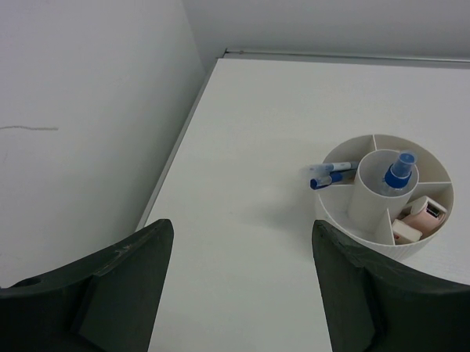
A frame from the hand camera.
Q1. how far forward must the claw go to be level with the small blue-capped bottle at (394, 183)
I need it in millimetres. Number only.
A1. 119

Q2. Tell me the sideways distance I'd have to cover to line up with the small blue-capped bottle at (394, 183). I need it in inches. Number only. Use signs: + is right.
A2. 5.9

